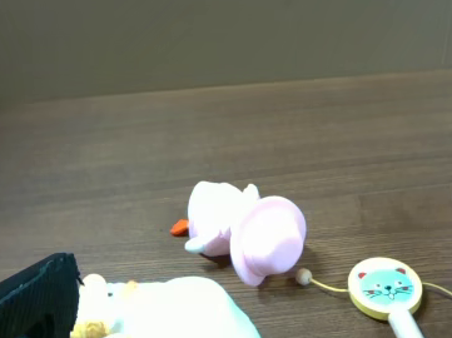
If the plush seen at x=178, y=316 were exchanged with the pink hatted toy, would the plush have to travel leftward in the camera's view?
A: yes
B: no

B

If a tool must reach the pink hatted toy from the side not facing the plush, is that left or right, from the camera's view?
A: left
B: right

B

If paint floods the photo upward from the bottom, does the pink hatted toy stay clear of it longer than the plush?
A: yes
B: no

A

